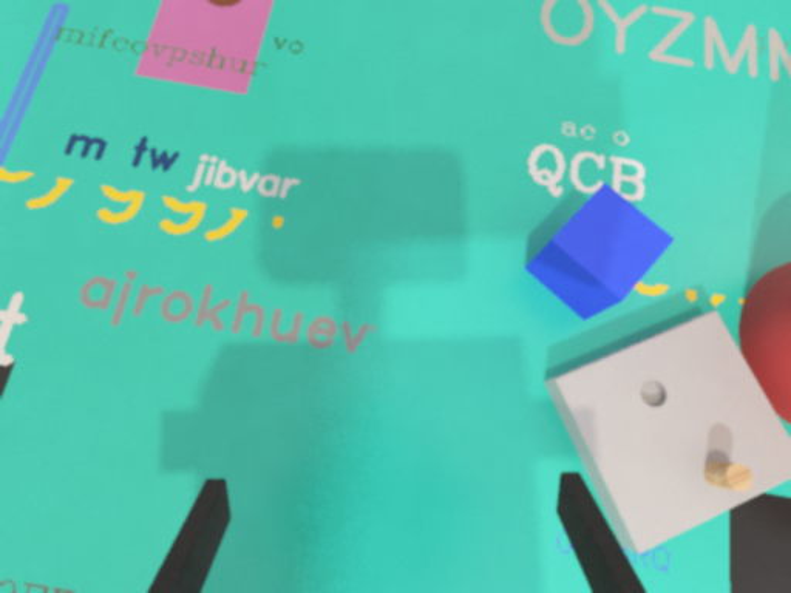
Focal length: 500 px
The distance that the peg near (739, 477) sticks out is 1.1cm.
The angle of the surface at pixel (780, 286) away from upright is 0°.
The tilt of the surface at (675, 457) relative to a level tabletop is 0°.
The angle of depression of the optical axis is 74°.
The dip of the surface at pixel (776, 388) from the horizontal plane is 90°.
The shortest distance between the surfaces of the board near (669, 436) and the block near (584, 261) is 1.5cm.
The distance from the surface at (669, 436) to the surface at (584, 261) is 6.9cm.
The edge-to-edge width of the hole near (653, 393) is 1.0cm.
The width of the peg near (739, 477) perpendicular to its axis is 0.9cm.
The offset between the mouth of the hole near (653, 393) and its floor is 0.4cm.
